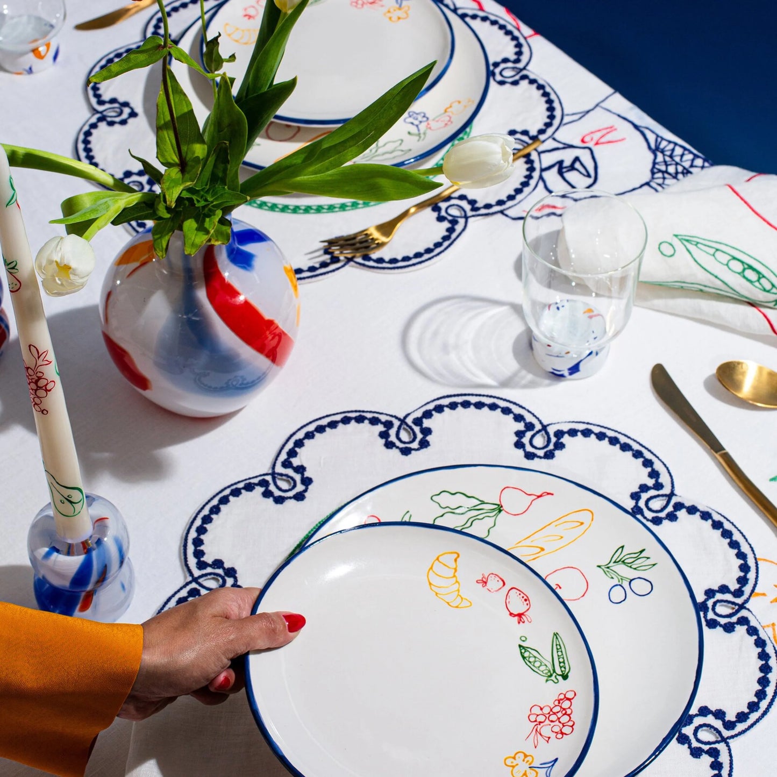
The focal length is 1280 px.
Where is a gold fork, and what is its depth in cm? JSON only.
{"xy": [391, 226], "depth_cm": 101.4}
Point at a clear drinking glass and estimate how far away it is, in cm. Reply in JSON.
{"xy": [579, 277], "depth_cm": 87.4}
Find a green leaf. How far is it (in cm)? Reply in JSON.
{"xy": [342, 138], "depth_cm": 78.0}
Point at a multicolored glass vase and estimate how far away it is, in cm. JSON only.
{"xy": [201, 320], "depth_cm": 81.4}
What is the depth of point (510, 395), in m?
0.919
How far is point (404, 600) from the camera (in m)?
0.798
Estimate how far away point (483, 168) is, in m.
0.736
